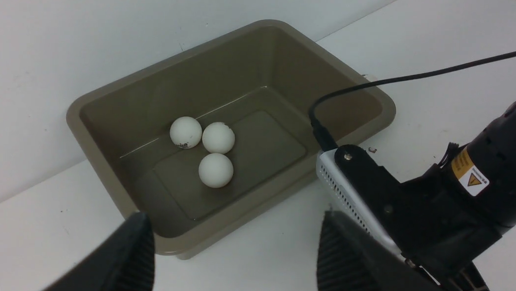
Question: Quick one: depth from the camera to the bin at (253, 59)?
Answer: 59.4 cm.

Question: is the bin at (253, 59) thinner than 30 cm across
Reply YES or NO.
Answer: YES.

